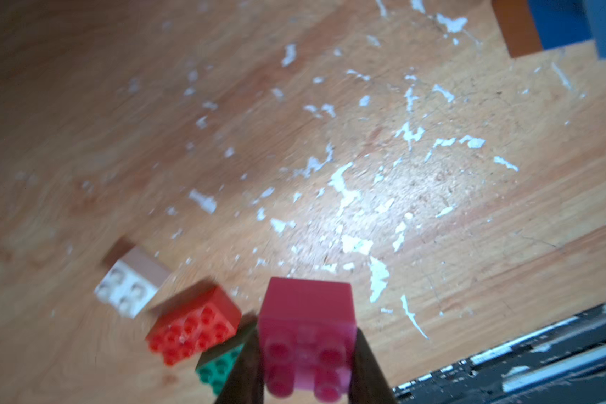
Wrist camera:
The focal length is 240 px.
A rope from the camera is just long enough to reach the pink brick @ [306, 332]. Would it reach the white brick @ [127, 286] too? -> no
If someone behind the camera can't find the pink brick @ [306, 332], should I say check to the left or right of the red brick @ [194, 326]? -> right
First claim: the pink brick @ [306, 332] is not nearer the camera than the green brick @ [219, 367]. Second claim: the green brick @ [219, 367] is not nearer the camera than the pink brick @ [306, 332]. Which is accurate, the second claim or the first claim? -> the second claim
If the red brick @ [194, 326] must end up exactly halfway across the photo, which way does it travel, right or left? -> right
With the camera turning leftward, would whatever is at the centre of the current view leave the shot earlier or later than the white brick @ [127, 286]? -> earlier
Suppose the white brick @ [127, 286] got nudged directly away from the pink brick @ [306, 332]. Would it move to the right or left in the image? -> left
